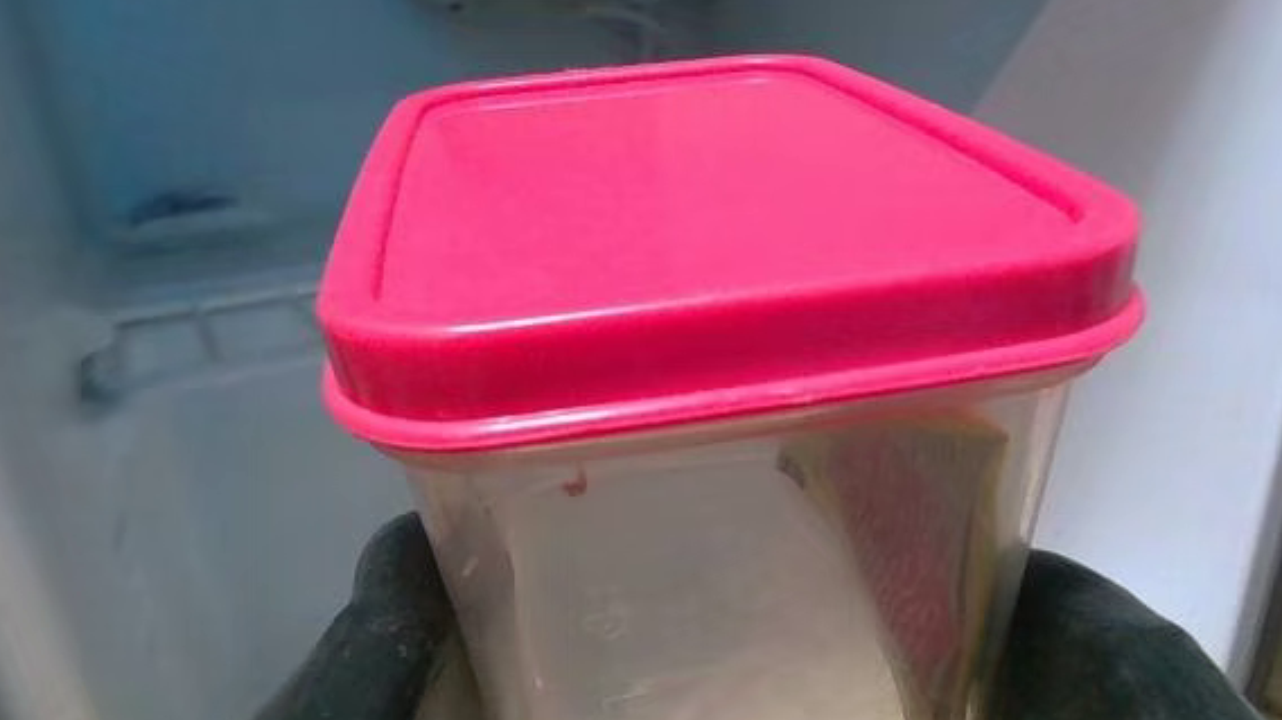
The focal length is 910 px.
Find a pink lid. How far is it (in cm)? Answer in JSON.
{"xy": [621, 249], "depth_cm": 7.2}
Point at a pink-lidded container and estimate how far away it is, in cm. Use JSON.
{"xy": [712, 344], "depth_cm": 6.3}
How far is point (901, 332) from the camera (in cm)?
6.4
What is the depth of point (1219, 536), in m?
0.331
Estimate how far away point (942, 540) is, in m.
0.078
